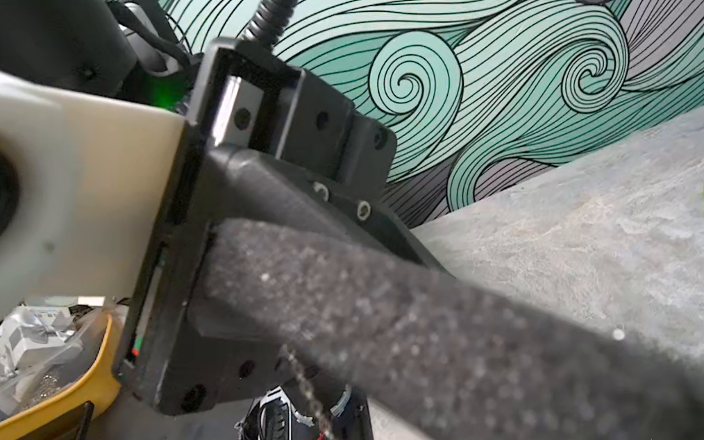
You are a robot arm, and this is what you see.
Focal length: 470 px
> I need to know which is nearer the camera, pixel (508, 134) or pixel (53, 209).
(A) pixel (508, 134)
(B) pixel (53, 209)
B
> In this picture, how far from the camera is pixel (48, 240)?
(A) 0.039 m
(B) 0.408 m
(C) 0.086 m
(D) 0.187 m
C
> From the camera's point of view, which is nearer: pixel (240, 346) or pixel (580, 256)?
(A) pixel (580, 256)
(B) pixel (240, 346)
B
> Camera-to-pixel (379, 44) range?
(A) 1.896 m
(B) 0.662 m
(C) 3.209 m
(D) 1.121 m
B
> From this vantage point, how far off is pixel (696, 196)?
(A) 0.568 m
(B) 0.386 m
A
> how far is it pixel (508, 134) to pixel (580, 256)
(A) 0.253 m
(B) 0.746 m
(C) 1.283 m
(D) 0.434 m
A
